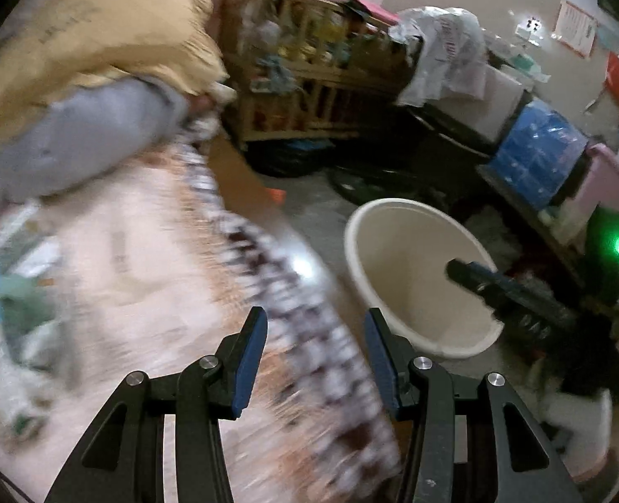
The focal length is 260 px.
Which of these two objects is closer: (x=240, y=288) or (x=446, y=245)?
(x=240, y=288)

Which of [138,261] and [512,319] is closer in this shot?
[512,319]

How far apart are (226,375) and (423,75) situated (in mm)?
1025

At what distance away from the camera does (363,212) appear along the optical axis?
1.151 feet

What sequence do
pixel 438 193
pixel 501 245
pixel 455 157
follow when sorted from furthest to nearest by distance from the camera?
pixel 438 193 → pixel 455 157 → pixel 501 245

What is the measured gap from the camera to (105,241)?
232 mm

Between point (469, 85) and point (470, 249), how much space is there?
840mm

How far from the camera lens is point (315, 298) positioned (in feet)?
0.763

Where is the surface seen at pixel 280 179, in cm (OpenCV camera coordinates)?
(-13.3, -33.0, 114.6)

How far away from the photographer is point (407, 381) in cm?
7.0

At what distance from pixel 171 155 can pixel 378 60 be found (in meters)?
1.052

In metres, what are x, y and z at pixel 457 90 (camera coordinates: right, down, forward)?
(0.604, -0.666, 0.778)

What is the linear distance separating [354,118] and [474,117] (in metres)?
0.573

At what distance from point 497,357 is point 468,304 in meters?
0.667

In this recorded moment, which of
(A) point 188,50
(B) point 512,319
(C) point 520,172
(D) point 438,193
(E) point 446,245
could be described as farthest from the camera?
(D) point 438,193

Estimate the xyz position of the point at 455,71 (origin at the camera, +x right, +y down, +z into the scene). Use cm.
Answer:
(57.3, -71.7, 71.0)

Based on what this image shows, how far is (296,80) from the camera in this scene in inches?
32.76

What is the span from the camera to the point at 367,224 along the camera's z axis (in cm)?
36.8

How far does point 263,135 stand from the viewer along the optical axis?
0.964 meters

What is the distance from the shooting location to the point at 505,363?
72.0cm

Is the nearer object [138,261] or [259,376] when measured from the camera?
[259,376]

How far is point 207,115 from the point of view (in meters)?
0.402

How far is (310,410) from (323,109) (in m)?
1.110
